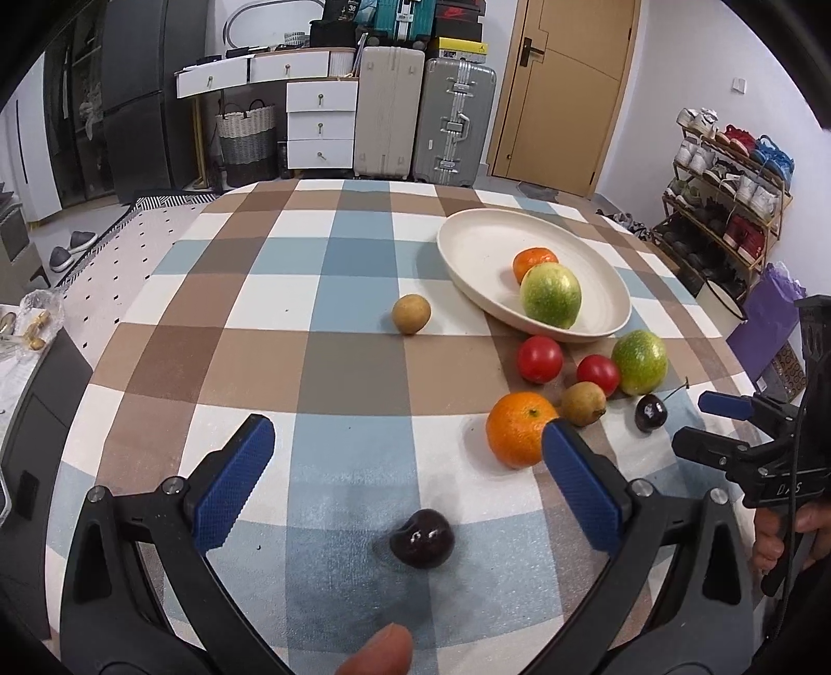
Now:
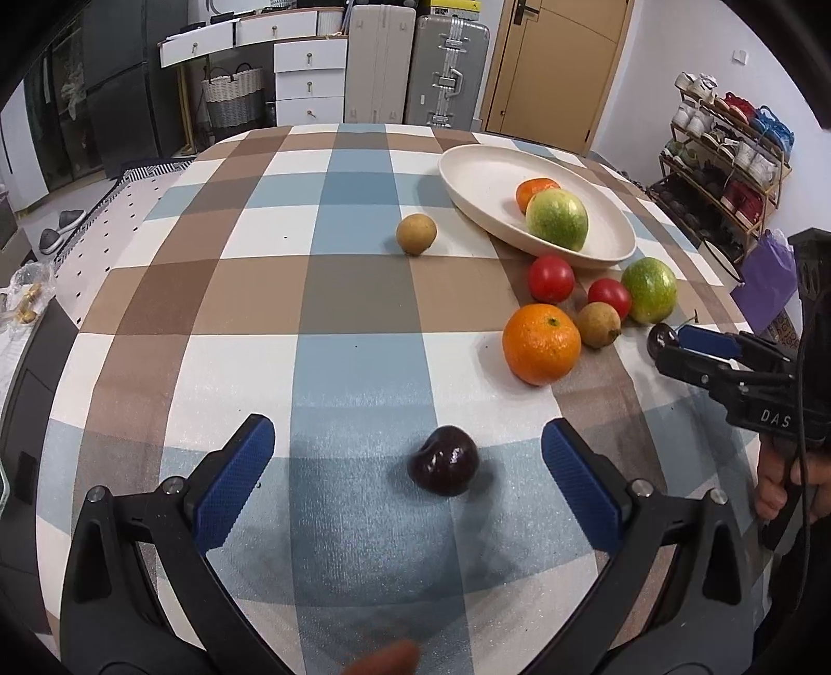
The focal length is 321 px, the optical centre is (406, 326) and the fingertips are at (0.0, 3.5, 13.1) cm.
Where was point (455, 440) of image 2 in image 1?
[432, 523]
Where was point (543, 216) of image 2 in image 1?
[536, 294]
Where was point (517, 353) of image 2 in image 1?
[498, 441]
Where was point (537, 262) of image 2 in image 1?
[528, 342]
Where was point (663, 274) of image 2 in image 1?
[653, 348]
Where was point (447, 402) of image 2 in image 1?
[431, 483]
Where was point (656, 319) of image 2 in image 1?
[645, 391]
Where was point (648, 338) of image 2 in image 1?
[636, 410]
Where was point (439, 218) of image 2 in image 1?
[434, 294]
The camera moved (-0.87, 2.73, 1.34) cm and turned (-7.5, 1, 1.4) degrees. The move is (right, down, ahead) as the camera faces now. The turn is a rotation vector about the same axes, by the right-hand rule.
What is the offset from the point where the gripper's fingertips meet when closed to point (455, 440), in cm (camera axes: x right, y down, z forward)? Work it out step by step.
Match in image 1: (432, 523)
Lens distortion: too large to triangulate
Estimated depth ~ 12.9 cm
Right of the camera ~ 2.1 cm
Down from the camera ~ 4.9 cm
Offset = (right, down, depth) - fingertips = (2.1, 4.9, 12.9) - (0.0, 3.5, 13.1) = (2.1, 1.4, -0.2) cm
Would the fingertips close on that exact spot? maybe
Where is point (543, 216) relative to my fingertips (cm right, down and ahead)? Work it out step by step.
Match in image 1: (536, 294)
Lens distortion: too large to triangulate
Estimated depth ~ 22.9 cm
Right of the camera ~ 10.9 cm
Down from the camera ~ -8.7 cm
Offset = (right, down, depth) - fingertips = (10.9, -8.7, 22.9) - (0.0, 3.5, 13.1) = (10.9, -12.2, 9.8) cm
Would the fingertips close on that exact spot? no
